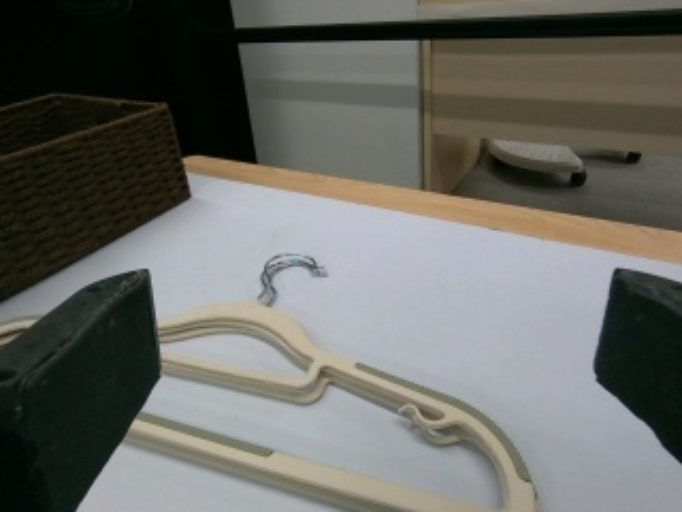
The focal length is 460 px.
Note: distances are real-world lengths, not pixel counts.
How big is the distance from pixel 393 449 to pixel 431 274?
0.18 meters

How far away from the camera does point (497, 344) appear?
1.072 ft

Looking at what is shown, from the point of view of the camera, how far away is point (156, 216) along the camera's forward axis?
0.56 m

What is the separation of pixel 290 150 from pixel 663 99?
1.19 meters

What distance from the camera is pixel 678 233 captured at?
453mm

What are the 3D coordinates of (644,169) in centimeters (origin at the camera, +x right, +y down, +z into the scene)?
(122.5, -34.8, 187.4)

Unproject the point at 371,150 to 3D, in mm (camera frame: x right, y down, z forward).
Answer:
(111, -380, 1670)

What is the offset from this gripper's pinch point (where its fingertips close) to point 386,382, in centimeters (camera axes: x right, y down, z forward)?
(2.3, 7.8, 19.5)

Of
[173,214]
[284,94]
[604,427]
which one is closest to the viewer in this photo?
[604,427]

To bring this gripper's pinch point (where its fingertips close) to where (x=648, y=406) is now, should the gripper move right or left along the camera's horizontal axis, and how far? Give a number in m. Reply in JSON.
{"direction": "right", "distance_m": 0.048}

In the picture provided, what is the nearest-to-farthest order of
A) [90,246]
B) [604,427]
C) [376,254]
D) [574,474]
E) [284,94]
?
1. [574,474]
2. [604,427]
3. [376,254]
4. [90,246]
5. [284,94]

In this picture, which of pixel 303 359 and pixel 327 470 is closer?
pixel 327 470

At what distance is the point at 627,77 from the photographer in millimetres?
1210

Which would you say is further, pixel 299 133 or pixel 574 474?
pixel 299 133

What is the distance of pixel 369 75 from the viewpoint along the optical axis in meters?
1.53

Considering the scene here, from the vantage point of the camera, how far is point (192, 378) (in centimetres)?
32.8

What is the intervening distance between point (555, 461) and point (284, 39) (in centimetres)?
125.7

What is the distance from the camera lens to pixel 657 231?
45.9 centimetres

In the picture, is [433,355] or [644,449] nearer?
[644,449]

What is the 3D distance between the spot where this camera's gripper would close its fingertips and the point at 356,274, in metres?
0.31

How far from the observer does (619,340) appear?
88 millimetres

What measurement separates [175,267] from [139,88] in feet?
3.17

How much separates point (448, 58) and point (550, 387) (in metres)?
1.35

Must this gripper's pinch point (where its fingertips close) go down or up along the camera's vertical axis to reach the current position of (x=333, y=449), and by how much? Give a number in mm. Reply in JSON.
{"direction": "down", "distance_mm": 106}

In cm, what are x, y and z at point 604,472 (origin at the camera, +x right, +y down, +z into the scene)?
(13.8, 11.3, 24.3)

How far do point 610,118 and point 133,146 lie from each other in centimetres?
126.6

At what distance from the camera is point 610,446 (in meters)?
0.25
